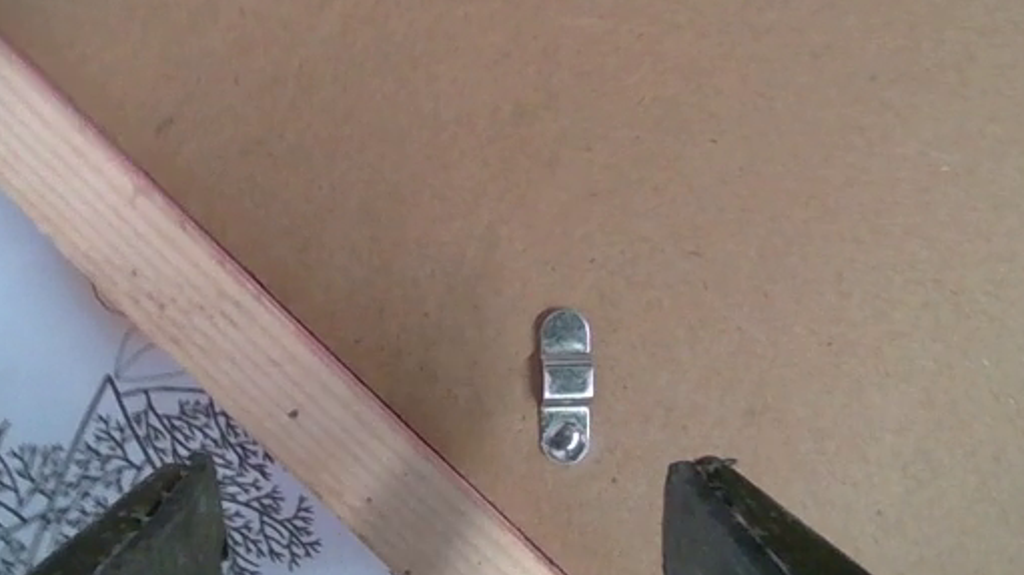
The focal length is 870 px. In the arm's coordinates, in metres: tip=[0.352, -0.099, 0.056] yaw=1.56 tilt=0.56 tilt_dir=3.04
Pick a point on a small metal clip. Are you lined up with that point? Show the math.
Small metal clip: at (566, 335)
Where the gripper would land: (429, 460)
Gap right in the picture ≈ 0.022 m
Gap up in the picture ≈ 0.017 m
Picture right, in the arm's axes = (cos(yaw), sin(yaw)) = (cos(1.56), sin(1.56)) = (0.011, 1.000)
Picture up, in the arm's axes = (-sin(yaw), cos(yaw)) = (-1.000, 0.011)
Move = gap right × picture right + gap up × picture up = 0.022 × (0.011, 1.000) + 0.017 × (-1.000, 0.011) = (-0.017, 0.022) m
New position = tip + move = (0.352, -0.099) + (-0.017, 0.022) = (0.335, -0.077) m
Distance to move = √((-0.017)² + 0.022²) = 0.028 m
Lined up (within 0.02 m)? 0.028 ≥ 0.02, so no
